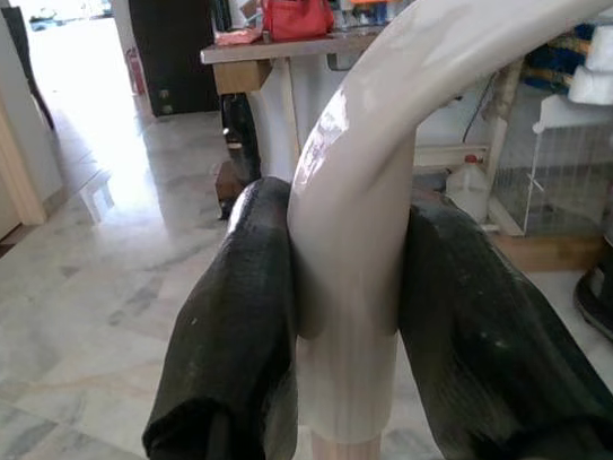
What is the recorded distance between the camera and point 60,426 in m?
1.01

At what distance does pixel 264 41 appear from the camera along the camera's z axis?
1219 millimetres

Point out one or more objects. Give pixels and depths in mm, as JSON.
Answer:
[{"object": "white grip", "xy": [357, 251], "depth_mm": 72}]

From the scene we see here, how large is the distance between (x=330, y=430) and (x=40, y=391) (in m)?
1.24

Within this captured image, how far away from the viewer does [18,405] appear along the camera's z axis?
3.519ft

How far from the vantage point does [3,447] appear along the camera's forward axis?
98.2 centimetres

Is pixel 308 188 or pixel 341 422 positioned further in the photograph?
pixel 341 422

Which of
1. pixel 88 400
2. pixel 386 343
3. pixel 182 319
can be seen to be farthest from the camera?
pixel 88 400

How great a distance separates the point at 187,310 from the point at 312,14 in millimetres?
1267

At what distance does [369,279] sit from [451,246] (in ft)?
0.05

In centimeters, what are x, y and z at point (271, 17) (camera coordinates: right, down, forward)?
(-9.5, -57.2, 120.1)

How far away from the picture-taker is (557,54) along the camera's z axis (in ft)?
4.04

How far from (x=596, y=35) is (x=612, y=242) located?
1.586 feet

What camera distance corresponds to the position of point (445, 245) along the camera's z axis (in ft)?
0.22

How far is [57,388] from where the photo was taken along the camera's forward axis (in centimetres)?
110.6

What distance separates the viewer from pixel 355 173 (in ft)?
0.22

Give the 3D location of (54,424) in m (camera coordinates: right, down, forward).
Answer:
(-0.562, 0.432, 1.020)

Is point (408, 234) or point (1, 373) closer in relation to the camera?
point (408, 234)
